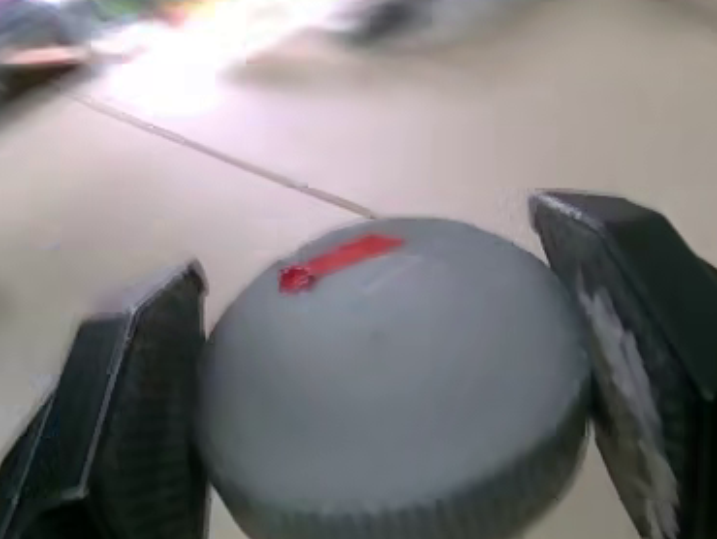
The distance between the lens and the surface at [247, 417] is 8.3 cm.
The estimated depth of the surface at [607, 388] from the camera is 7.8 cm.
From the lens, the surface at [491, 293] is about 8.8 cm away.
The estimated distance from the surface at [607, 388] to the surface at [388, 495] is 2.4 cm.
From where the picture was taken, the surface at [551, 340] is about 8.2 cm away.
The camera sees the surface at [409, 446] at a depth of 7.5 cm.
